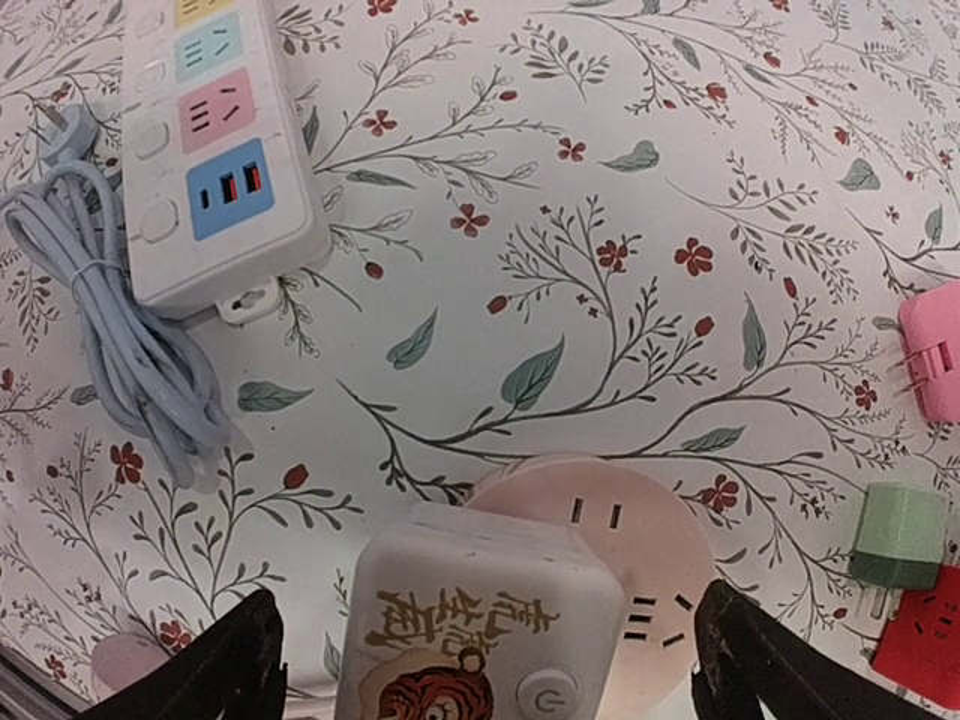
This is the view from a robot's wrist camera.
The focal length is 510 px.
If the white power strip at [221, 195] switched sides relative to the gripper, would it end up on the camera's right? Format: JSON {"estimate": "yes"}
If the arm must stay on the far side of the green plug cube at [897, 548] from the white power strip, which side of the green plug cube at [897, 548] should it be on, right or left? Format: JSON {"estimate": "right"}
Which side of the green plug cube at [897, 548] would you tap to send it toward the middle of the picture, left or right? Format: JSON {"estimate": "right"}
Sorting the green plug cube at [897, 548] and the white power strip by pixel row counted from the top, largest first, which ends up first in the list: the green plug cube at [897, 548] or the white power strip? Format: JSON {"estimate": "the green plug cube"}
